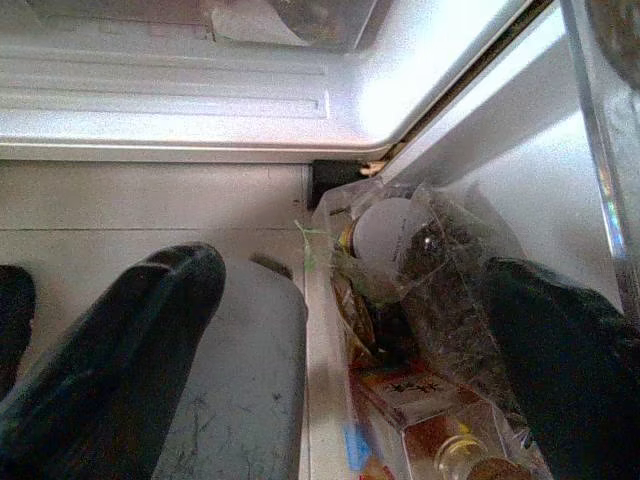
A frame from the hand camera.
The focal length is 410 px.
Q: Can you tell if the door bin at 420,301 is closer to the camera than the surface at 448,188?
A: Yes
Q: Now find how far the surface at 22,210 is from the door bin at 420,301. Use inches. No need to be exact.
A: Approx. 20 inches
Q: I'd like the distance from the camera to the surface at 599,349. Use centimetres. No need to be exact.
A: Approx. 6 centimetres
